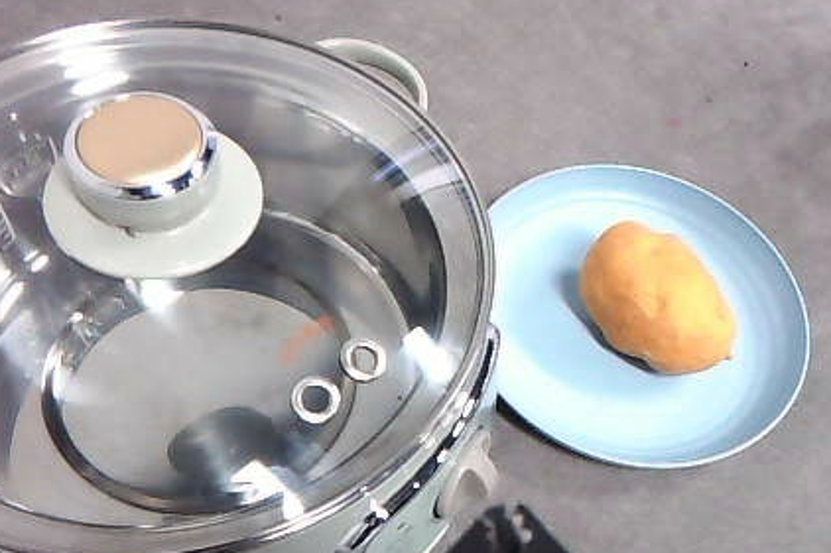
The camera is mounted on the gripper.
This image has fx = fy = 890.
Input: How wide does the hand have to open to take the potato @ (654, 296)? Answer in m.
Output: 0.066m
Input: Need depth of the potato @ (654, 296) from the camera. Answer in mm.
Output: 465mm
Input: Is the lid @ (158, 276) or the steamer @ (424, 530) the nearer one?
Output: The lid
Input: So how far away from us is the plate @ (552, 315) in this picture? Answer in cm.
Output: 50.8cm
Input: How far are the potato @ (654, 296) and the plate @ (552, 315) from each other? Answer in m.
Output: 0.067m
